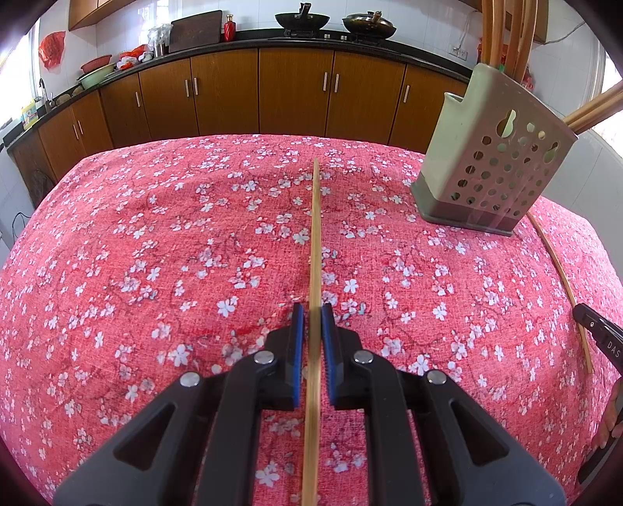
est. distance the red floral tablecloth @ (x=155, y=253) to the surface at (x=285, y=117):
1267 mm
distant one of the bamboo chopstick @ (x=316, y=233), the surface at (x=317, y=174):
the surface at (x=317, y=174)
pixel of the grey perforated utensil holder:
(x=495, y=164)
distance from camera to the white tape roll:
not visible
